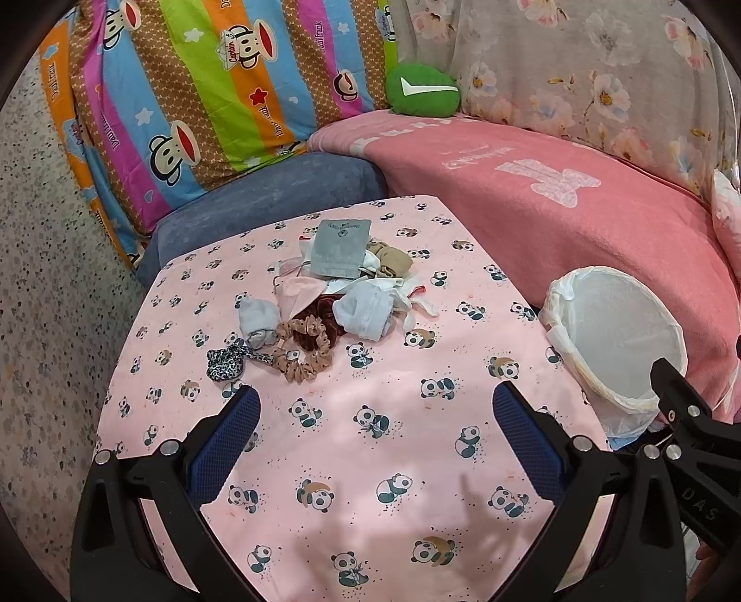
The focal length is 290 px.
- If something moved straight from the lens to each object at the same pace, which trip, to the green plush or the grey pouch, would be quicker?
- the grey pouch
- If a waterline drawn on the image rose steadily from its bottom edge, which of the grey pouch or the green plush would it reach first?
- the grey pouch
